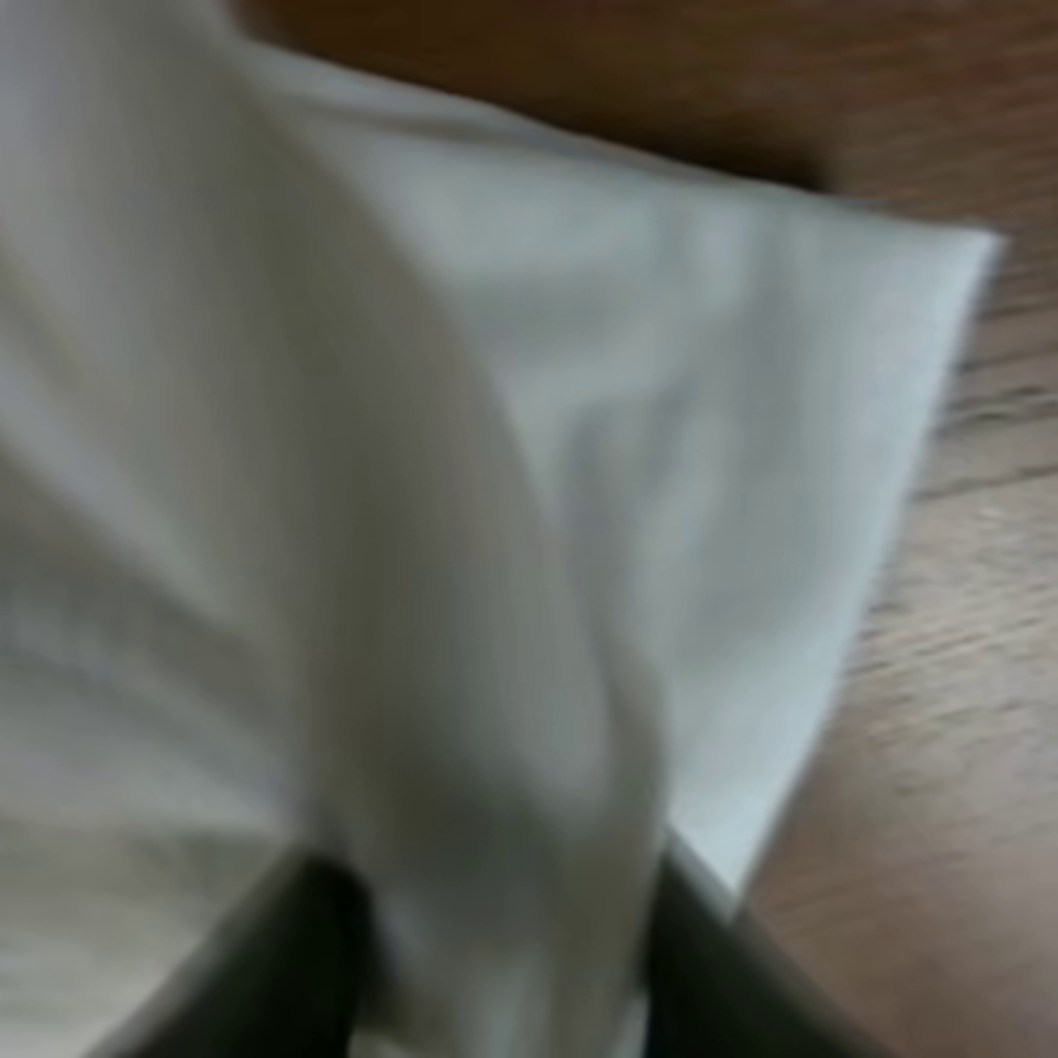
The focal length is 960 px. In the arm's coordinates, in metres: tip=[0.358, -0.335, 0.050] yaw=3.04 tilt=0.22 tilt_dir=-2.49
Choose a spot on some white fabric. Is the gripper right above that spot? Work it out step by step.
White fabric: pixel (151, 539)
Spot straight below the gripper: (436, 652)
Error right in the image ≈ -0.038 m
Error up in the image ≈ 0.021 m
Image right, in the arm's axes = (cos(yaw), sin(yaw)) = (cos(3.04), sin(3.04)) = (-0.995, 0.101)
Image up, in the arm's axes = (-sin(yaw), cos(yaw)) = (-0.101, -0.995)
Move = error right · image right + error up · image up = -0.038 · (-0.995, 0.101) + 0.021 · (-0.101, -0.995) = (0.036, -0.025) m
New position = tip + move = (0.358, -0.335) + (0.036, -0.025) = (0.394, -0.360) m
Length of the move = √(0.036² + (-0.025)²) = 0.044 m
Lined up (within 0.02 m)? 0.044 ≥ 0.02, so no
